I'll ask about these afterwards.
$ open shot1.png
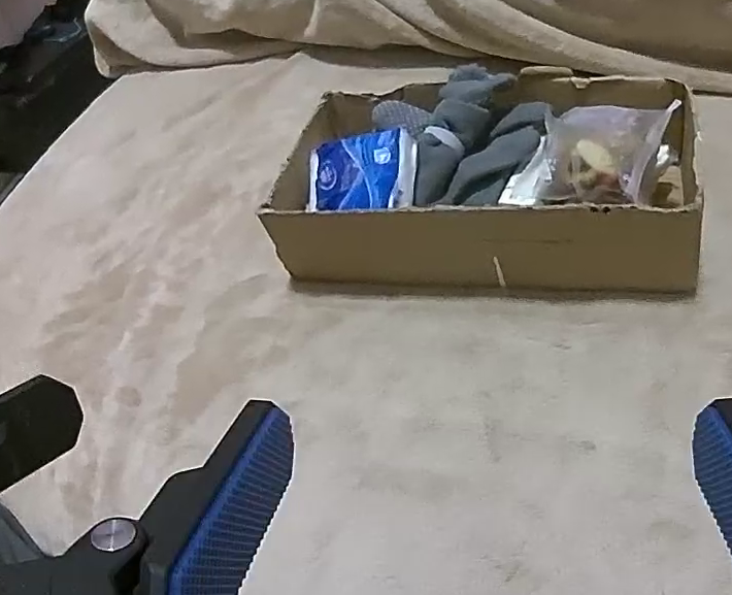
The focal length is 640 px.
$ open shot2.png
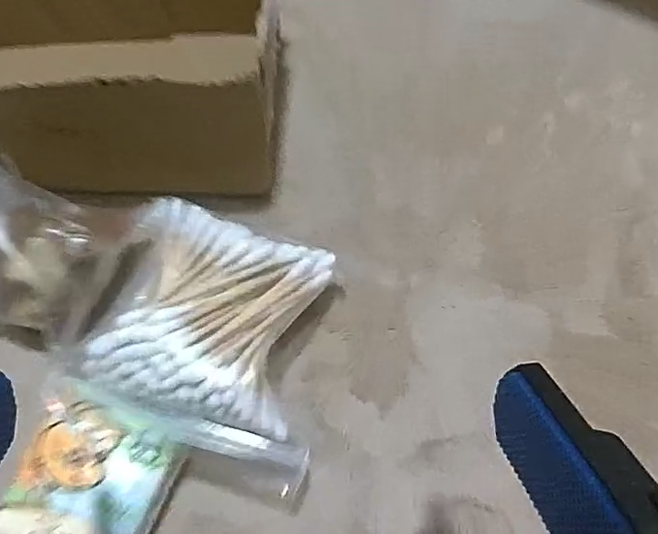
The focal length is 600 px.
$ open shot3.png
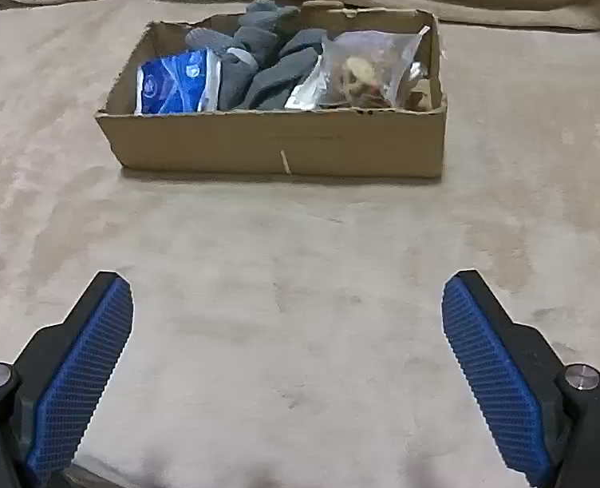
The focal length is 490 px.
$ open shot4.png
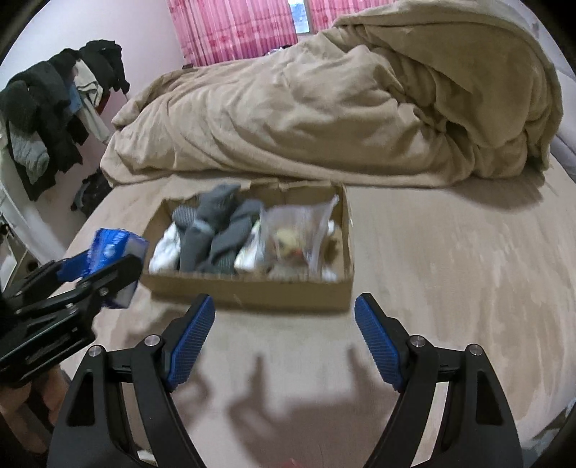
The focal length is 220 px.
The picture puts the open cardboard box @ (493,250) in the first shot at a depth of 0.336 m.
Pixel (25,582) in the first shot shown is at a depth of 0.079 m.
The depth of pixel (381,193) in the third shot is 0.342 m.
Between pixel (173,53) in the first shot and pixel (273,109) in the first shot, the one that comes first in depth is pixel (273,109) in the first shot.
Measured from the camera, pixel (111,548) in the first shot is 0.082 m away.
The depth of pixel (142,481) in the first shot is 0.361 m.
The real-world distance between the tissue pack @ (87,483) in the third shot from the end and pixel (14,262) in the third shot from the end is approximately 0.081 m.
